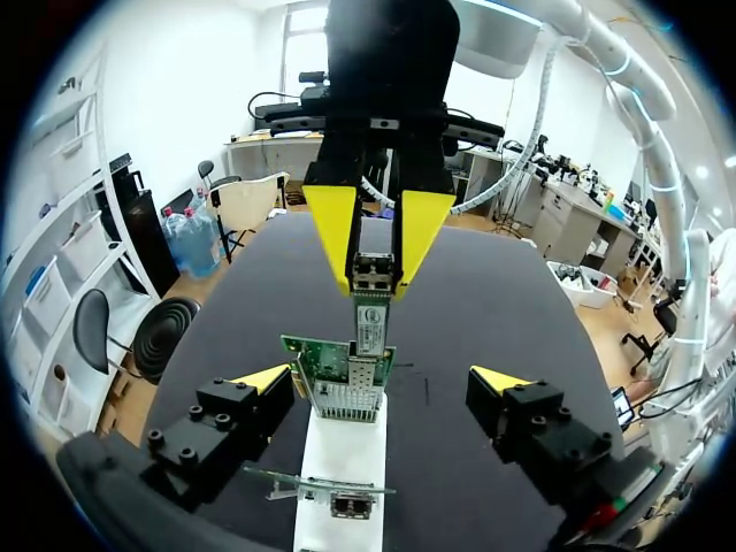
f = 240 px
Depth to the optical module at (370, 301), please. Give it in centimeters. I'd say 11.0 cm.
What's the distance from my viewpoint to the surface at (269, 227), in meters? Around 0.502 m.
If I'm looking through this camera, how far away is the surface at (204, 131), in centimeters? The surface at (204, 131) sits about 156.5 cm away.
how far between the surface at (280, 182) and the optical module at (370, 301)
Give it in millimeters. Roughly 1340 mm.
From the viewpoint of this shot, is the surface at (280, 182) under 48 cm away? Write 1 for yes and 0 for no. 0
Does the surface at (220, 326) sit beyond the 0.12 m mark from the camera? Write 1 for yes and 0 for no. 1
